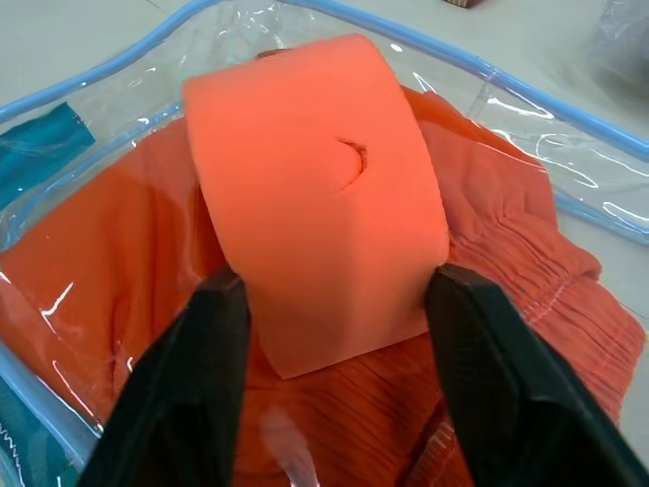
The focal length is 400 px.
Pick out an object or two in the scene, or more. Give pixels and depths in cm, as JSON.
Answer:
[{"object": "crinkled orange cloth", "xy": [527, 295], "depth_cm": 10.6}]

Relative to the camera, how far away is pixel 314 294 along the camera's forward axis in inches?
3.46

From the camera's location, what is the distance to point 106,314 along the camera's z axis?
0.101 m

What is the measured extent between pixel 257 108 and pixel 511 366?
2.84 inches

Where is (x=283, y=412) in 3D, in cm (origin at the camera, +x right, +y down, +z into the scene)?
(-0.8, 3.9, 9.3)

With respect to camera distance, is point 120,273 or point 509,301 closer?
point 509,301

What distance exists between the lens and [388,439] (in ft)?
0.296

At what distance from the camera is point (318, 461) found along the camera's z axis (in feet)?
0.292

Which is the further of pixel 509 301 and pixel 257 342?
pixel 257 342

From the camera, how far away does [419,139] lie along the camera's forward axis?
91 mm

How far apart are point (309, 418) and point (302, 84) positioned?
0.254ft

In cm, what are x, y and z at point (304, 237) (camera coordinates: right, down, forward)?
(-0.3, -0.1, 8.5)

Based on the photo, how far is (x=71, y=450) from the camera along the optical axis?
91 millimetres

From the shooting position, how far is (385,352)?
0.101 metres

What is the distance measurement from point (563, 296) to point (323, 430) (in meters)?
0.073

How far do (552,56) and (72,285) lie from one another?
0.274 metres

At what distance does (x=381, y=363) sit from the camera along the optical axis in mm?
99
